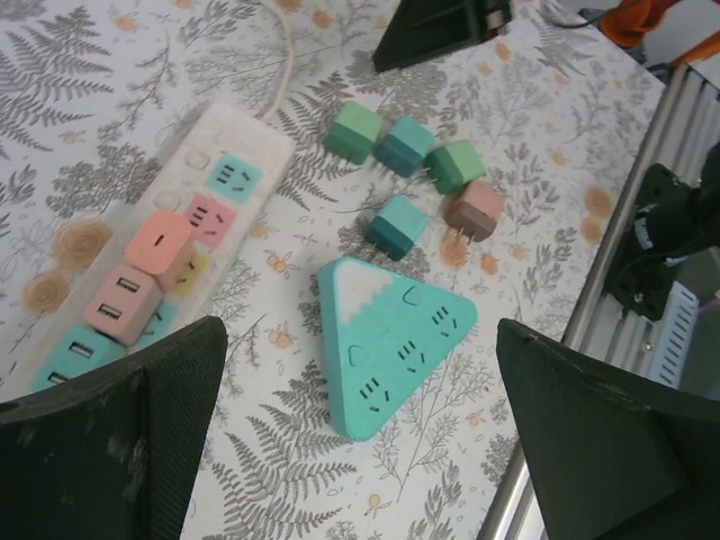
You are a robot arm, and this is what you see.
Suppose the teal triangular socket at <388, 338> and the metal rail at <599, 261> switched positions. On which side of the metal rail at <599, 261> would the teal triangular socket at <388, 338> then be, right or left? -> Right
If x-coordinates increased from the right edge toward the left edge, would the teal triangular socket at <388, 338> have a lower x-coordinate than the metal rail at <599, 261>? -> No
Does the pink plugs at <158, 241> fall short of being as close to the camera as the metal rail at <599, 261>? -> No
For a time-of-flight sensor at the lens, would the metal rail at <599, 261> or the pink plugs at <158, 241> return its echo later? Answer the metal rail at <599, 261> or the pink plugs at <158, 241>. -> The metal rail
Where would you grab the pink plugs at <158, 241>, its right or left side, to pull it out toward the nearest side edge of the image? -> Left
